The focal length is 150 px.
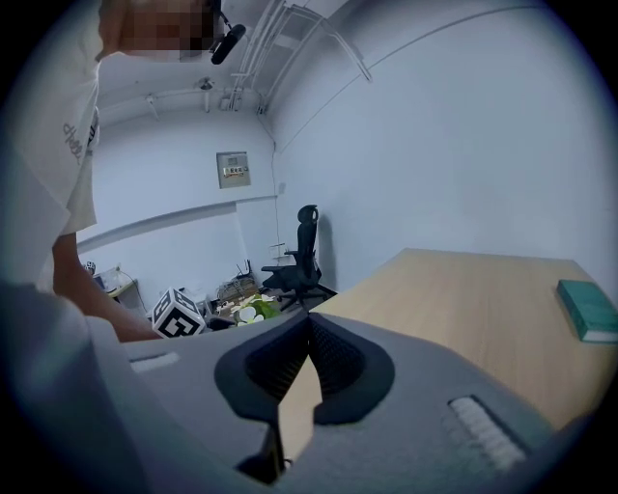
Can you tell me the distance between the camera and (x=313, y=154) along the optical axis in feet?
4.47

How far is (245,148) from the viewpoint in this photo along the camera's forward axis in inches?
69.58

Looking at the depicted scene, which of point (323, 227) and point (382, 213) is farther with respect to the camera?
point (323, 227)

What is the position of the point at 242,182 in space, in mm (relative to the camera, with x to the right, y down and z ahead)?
(-930, -881, 1838)

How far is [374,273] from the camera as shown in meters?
0.60

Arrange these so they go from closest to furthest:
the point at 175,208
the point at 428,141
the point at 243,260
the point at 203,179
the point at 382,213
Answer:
the point at 428,141 < the point at 382,213 < the point at 175,208 < the point at 203,179 < the point at 243,260

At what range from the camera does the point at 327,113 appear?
1.04 m

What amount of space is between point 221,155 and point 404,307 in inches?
93.98

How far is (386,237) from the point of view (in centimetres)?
98.8

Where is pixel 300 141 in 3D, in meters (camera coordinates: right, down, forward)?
(-0.102, -1.196, 1.458)

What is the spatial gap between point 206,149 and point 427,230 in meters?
2.52

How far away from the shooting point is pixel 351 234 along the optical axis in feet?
4.18

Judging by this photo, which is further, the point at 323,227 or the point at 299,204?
the point at 299,204

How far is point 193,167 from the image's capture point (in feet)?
4.77

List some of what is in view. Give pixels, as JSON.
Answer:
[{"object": "teal book", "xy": [587, 312]}]

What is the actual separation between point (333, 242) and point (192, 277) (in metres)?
1.92

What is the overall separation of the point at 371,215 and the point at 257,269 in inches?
68.37

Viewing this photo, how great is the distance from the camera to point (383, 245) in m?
1.03
